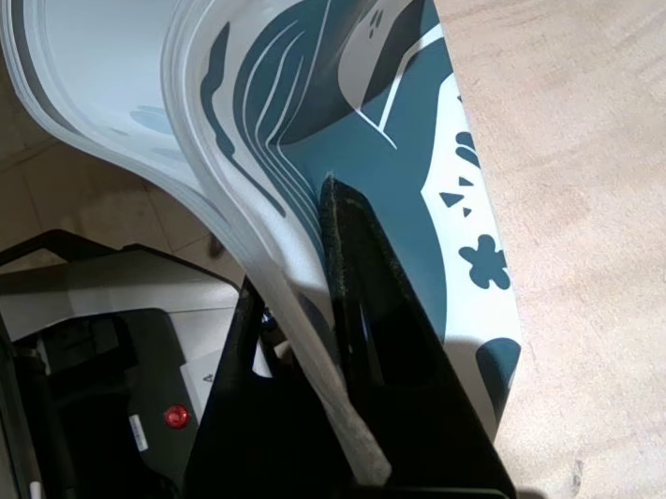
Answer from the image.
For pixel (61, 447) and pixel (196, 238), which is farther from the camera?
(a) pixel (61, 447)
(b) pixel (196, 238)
b
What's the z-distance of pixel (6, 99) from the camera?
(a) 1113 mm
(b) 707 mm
a
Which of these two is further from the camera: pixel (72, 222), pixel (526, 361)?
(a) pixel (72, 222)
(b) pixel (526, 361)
a
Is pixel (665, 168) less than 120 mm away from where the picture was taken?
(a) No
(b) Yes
a
